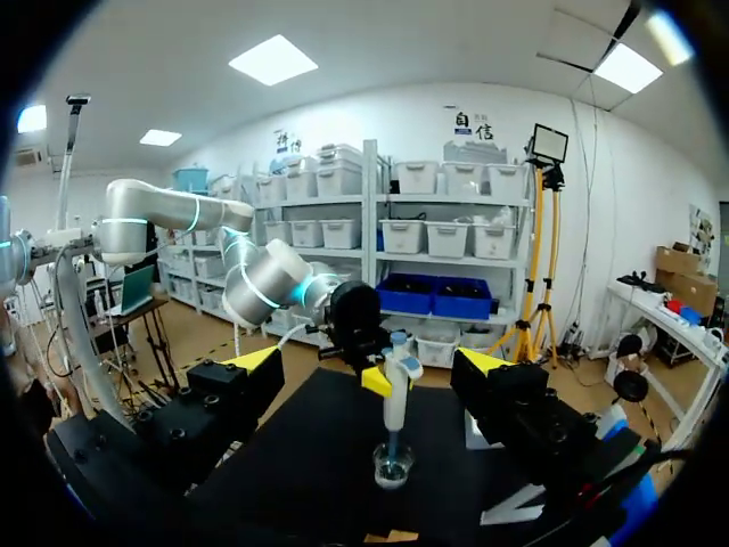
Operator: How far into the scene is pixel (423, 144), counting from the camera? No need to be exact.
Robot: Looks like 198 cm.
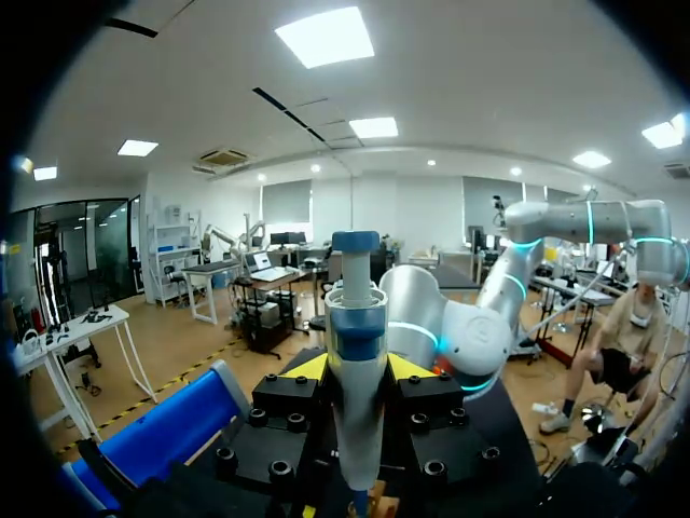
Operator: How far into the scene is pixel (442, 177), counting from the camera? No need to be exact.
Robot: Looks like 475 cm.
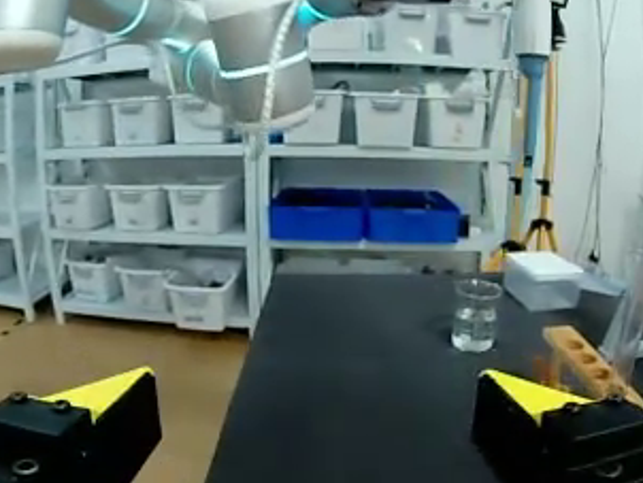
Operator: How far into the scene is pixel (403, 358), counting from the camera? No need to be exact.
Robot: Looks like 56 cm.
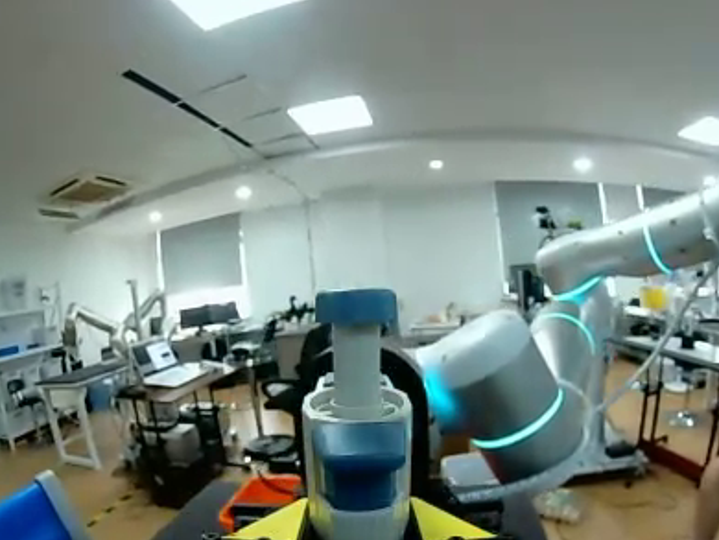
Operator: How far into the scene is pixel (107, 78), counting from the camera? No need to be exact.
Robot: Looks like 181 cm.
